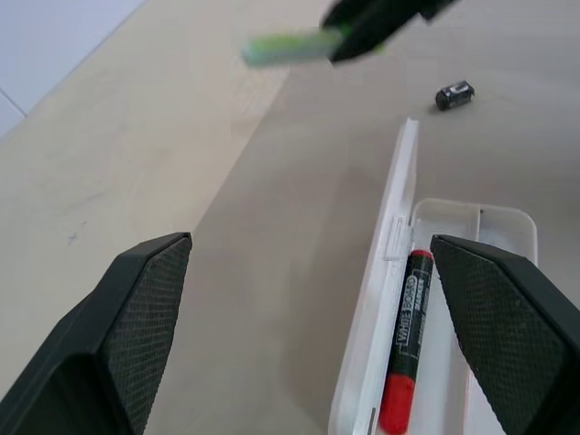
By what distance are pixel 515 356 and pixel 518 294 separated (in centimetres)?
1.2

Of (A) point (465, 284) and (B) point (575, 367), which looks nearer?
(B) point (575, 367)

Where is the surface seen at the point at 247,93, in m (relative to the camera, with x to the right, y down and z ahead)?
(-0.051, -0.151, 0.440)

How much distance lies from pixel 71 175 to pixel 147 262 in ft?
1.381

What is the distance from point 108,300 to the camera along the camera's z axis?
0.208 feet

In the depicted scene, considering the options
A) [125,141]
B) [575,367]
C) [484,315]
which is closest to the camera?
[575,367]

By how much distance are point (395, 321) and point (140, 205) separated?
10.78 inches

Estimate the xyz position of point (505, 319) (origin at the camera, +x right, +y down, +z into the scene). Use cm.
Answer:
(4.2, 2.0, 7.0)

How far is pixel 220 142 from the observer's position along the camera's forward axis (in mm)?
402

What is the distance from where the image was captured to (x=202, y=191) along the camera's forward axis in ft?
1.202

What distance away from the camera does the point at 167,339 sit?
0.082 meters

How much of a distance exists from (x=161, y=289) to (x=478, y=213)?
0.864ft

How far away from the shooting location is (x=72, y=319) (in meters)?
0.061

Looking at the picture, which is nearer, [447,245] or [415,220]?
[447,245]

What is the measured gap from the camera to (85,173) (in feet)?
1.371

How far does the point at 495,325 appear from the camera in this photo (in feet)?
0.240

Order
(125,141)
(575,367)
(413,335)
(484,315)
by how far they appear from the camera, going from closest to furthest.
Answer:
(575,367) → (484,315) → (413,335) → (125,141)

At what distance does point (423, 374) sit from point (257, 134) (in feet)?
0.933

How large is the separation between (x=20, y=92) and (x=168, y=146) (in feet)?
0.910

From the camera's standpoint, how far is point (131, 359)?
64 millimetres

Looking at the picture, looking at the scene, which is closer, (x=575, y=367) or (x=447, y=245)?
(x=575, y=367)

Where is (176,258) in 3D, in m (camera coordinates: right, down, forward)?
(-0.029, 0.010, 0.091)

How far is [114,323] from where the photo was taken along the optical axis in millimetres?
60
